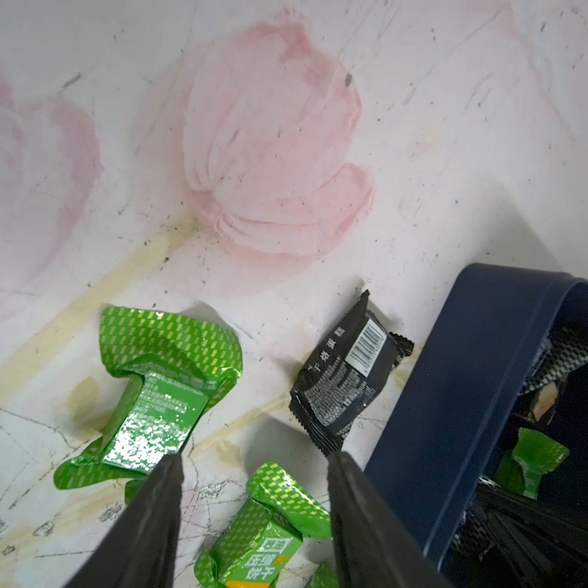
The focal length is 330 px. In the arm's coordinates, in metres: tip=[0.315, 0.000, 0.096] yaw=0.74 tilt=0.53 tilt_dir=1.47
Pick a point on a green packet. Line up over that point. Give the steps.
Green packet: pixel (179, 356)
Spot straight below the gripper: (200, 384)
Error right in the picture ≈ -0.008 m
Error up in the picture ≈ 0.012 m
Picture right, in the arm's axes = (cos(yaw), sin(yaw)) = (cos(0.74), sin(0.74)) = (0.738, 0.674)
Picture up, in the arm's axes = (-sin(yaw), cos(yaw)) = (-0.674, 0.738)
Move = error right · picture right + error up · picture up = -0.008 · (0.738, 0.674) + 0.012 · (-0.674, 0.738) = (-0.014, 0.003) m
Goal = tip + move = (0.315, 0.000) + (-0.014, 0.003) = (0.301, 0.003) m
Distance to move = √((-0.014)² + 0.003²) = 0.014 m
Lined up already (within 0.02 m)? 0.014 < 0.02, so yes
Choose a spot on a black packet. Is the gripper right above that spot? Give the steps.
Black packet: pixel (352, 362)
Spot straight below the gripper: (200, 384)
Error right in the picture ≈ 0.081 m
Error up in the picture ≈ 0.001 m
Picture right, in the arm's axes = (cos(yaw), sin(yaw)) = (cos(0.74), sin(0.74)) = (0.738, 0.674)
Picture up, in the arm's axes = (-sin(yaw), cos(yaw)) = (-0.674, 0.738)
Move = error right · picture right + error up · picture up = 0.081 · (0.738, 0.674) + 0.001 · (-0.674, 0.738) = (0.059, 0.055) m
Goal = tip + move = (0.315, 0.000) + (0.059, 0.055) = (0.374, 0.055) m
Distance to move = √(0.059² + 0.055²) = 0.081 m
Lined up (within 0.02 m)? 0.081 ≥ 0.02, so no
